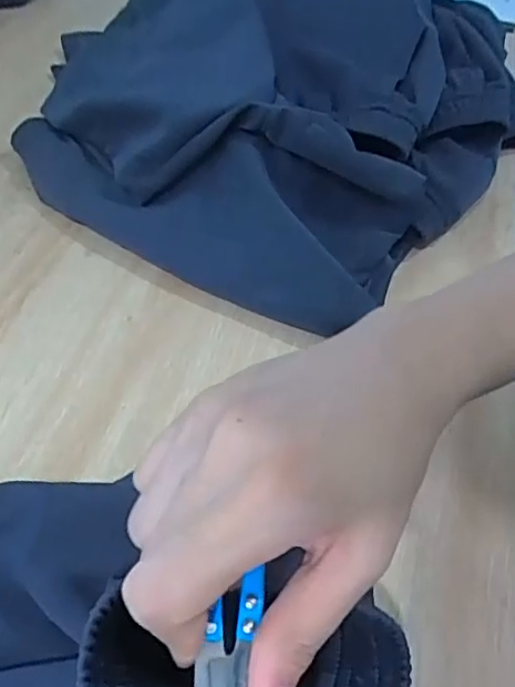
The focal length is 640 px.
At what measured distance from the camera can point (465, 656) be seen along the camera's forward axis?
32.5cm

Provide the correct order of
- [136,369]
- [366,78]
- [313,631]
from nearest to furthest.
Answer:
1. [313,631]
2. [136,369]
3. [366,78]

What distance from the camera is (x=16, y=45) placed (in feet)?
2.386

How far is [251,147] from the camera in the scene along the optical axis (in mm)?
484

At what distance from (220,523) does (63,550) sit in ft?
0.560

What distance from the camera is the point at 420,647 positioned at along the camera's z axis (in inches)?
12.79

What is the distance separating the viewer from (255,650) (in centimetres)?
18.5

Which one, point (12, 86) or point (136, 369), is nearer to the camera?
point (136, 369)

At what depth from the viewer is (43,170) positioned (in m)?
0.553

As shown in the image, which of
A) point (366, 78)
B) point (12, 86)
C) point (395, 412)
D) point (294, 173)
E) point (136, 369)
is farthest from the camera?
point (12, 86)

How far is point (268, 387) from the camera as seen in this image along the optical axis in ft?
0.676

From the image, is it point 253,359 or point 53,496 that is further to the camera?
point 253,359

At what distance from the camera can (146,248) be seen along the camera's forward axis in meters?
0.505

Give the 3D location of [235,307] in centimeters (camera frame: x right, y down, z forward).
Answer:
(-1.6, -2.7, 47.8)

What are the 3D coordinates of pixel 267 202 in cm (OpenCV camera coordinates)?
(0.8, -10.8, 48.7)

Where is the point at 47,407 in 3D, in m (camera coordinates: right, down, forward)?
(-0.134, 0.040, 0.413)

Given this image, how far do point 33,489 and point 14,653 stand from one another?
0.076m

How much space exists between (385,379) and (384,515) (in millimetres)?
44

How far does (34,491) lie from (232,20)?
44.7cm

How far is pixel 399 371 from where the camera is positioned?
214mm

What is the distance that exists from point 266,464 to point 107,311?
32.1 cm

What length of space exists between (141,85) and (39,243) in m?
0.160

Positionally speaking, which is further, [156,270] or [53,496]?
[156,270]
